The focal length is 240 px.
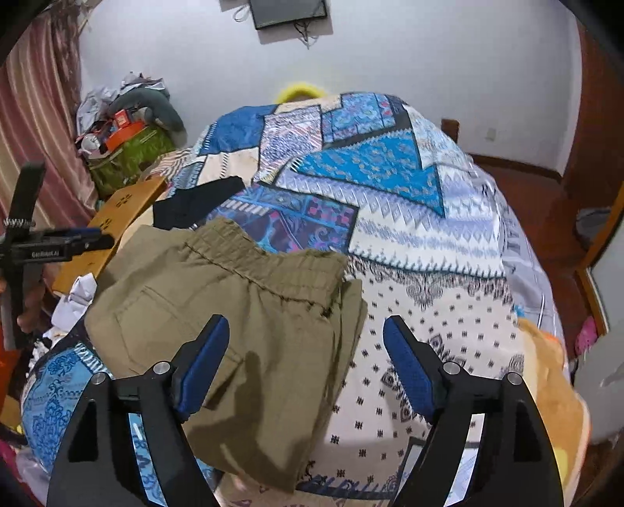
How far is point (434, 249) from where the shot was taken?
0.295m

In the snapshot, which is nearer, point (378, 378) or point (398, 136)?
point (378, 378)

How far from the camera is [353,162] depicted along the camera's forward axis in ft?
1.236

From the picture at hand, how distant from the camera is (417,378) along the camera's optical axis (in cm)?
6.9

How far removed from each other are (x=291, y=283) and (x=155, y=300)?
11.7 centimetres

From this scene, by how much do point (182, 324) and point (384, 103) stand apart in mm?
633

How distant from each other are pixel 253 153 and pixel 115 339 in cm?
57.5

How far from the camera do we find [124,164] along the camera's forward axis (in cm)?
113.8

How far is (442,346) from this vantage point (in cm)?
21.3

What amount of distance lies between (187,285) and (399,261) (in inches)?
10.02

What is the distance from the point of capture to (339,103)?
56.6cm

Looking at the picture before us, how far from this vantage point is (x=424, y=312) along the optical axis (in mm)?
252

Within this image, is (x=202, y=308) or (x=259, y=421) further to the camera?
(x=202, y=308)

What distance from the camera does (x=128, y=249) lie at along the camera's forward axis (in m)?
0.267

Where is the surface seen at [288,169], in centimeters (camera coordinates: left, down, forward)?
(2.6, -13.7, 35.2)

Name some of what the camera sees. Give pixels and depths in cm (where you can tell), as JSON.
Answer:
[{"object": "green bag", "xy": [129, 155], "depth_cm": 109.9}, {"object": "olive pants", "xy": [233, 312], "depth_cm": 17.7}, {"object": "orange box", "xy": [124, 129], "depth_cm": 102.1}, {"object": "patchwork bedspread", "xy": [390, 203], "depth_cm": 32.8}, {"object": "dark screen", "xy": [288, 12]}, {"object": "wooden board", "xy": [129, 210], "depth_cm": 62.0}]

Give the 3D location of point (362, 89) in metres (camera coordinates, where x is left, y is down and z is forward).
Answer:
(-0.336, -0.985, 1.124)

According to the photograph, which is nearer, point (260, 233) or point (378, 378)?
point (378, 378)
